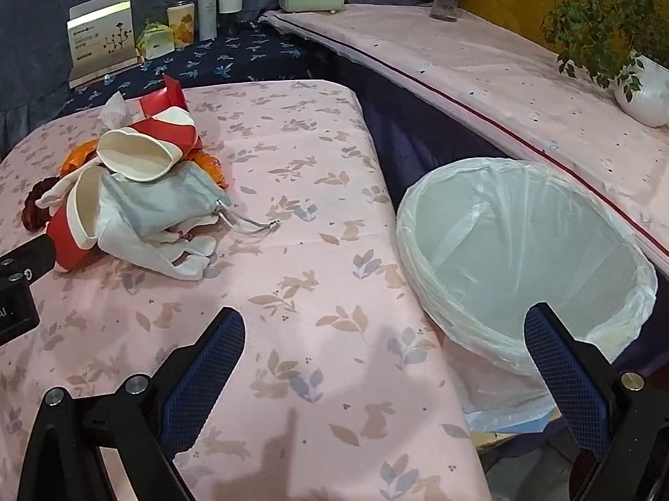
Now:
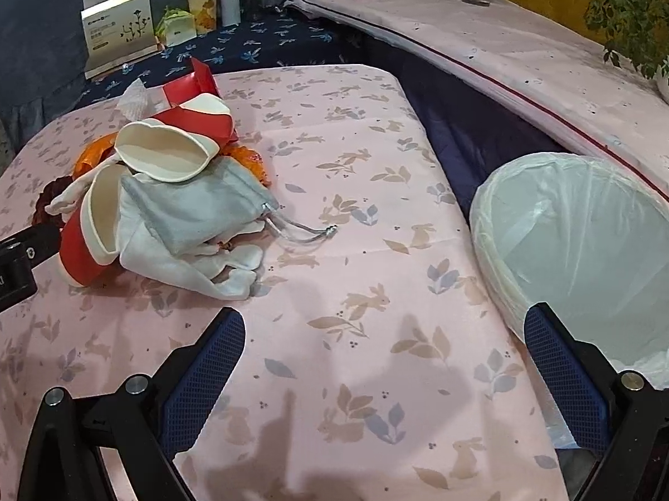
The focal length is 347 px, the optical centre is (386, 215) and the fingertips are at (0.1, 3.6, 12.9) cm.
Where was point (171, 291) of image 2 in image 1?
[140, 273]
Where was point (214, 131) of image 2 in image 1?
[180, 139]
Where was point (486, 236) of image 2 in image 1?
[406, 230]
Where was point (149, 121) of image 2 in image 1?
[126, 130]
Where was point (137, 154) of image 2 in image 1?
[115, 158]
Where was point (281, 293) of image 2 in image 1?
[228, 275]
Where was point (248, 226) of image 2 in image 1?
[203, 219]
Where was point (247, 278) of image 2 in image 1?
[201, 263]
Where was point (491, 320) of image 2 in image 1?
[406, 302]
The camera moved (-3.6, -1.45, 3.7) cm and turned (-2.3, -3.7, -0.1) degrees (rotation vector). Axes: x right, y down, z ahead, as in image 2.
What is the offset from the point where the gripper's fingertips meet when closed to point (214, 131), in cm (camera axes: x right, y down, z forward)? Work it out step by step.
Match in image 1: (180, 139)
Lens distortion: too large to triangulate
Depth ≈ 23.3 cm
Right of the camera ≈ -13.0 cm
Down from the camera ≈ -6.3 cm
Offset = (right, down, depth) - fingertips = (-13.0, -6.3, 23.3) - (0.1, 3.6, 12.9) = (-13.1, -9.9, 10.4) cm
Is that point where the fingertips would close? no
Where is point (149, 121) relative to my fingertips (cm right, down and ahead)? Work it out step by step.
Match in image 1: (126, 130)
Lens distortion: too large to triangulate
Depth ≈ 19.8 cm
Right of the camera ≈ -17.0 cm
Down from the camera ≈ -6.7 cm
Offset = (right, down, depth) - fingertips = (-17.0, -6.7, 19.8) - (0.1, 3.6, 12.9) = (-17.1, -10.3, 6.9) cm
Is that point where the fingertips would close? no
